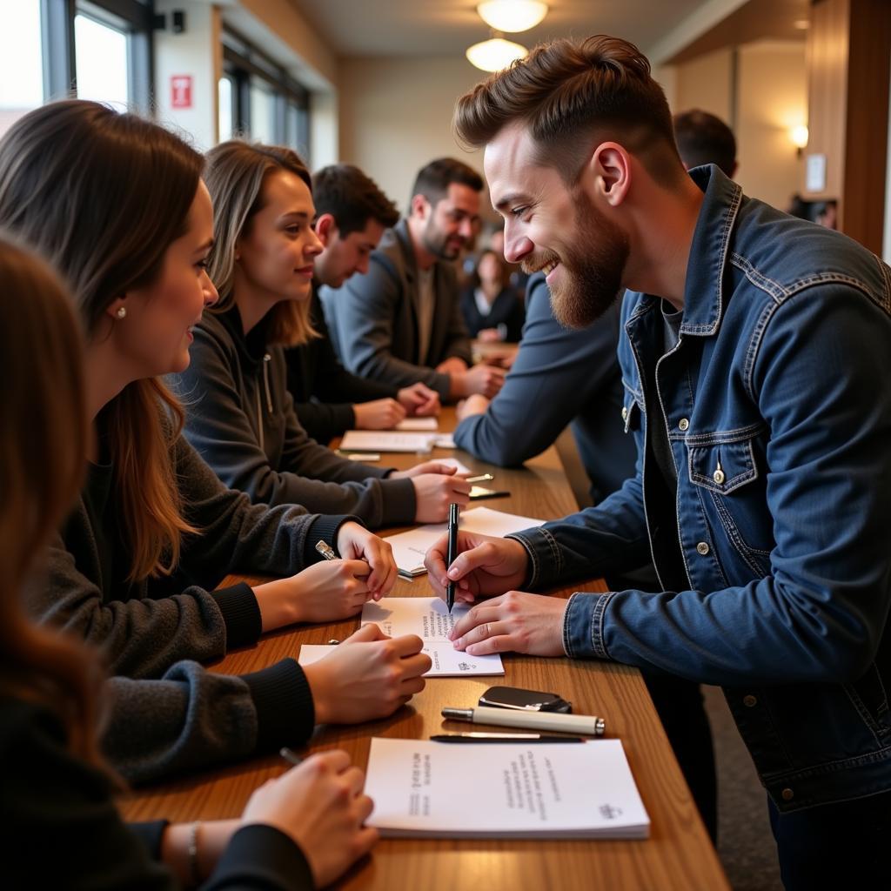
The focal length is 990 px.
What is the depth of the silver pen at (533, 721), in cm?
102.1
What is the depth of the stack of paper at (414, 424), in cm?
297.9
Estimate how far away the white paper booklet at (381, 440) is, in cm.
268.4
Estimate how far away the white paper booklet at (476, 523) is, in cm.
175.9
